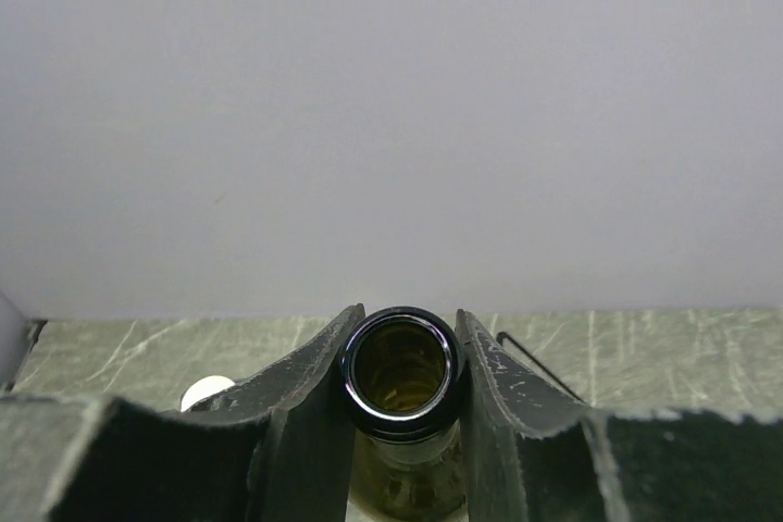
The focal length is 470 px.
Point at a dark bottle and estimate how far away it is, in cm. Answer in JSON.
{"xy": [402, 356], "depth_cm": 13.2}
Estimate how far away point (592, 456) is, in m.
0.04
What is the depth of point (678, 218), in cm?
58.0
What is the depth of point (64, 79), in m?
0.40
